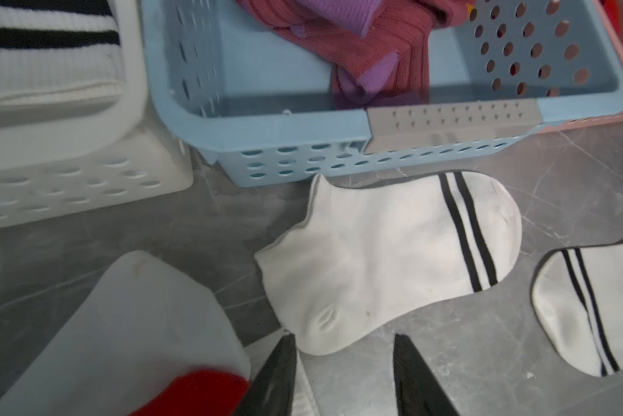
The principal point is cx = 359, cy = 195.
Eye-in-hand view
**Question:** From the gripper's fingertips, what is the position of the white sock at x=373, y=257, in cm? Axes: x right, y down, z forward.
**Answer:** 1.5, -1.6, 7.0

